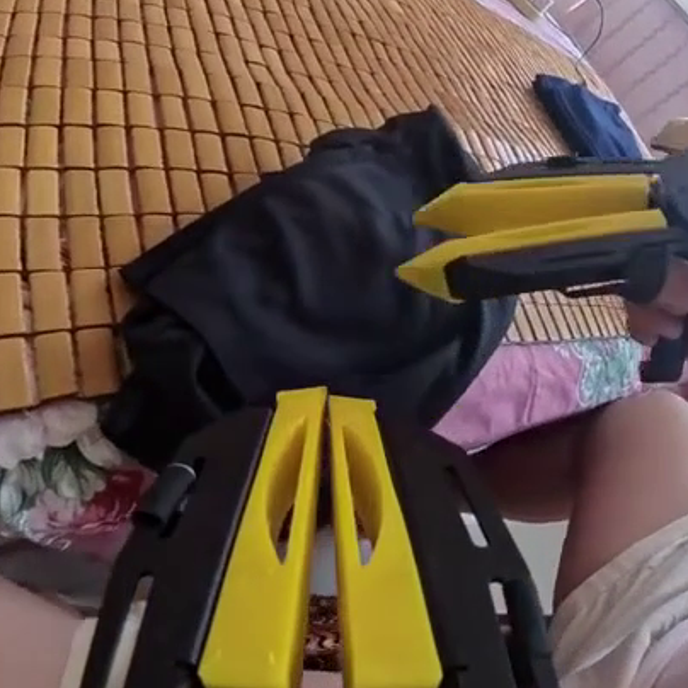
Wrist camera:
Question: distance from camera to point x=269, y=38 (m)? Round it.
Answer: 0.56

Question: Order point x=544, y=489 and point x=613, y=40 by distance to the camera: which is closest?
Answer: point x=544, y=489

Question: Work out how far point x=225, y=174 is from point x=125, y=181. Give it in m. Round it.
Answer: 0.09

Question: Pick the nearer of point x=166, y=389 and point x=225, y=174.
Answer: point x=166, y=389

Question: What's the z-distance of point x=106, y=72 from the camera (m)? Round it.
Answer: 0.39

